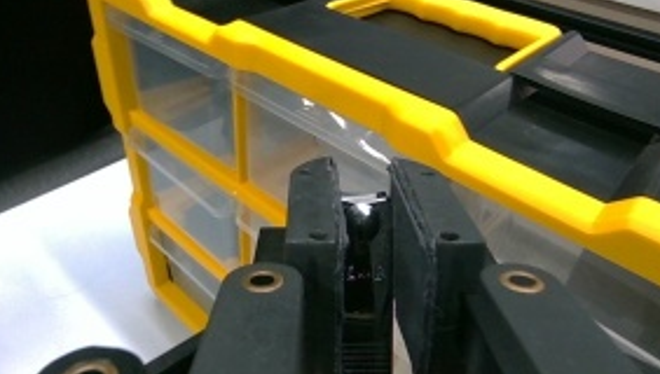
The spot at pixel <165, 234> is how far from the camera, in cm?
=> 42.2
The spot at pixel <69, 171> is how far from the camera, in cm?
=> 143.7
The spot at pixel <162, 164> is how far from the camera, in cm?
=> 35.2
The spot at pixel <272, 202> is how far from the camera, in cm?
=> 29.5
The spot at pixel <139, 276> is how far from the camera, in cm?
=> 51.8
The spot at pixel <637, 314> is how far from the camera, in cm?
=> 16.9
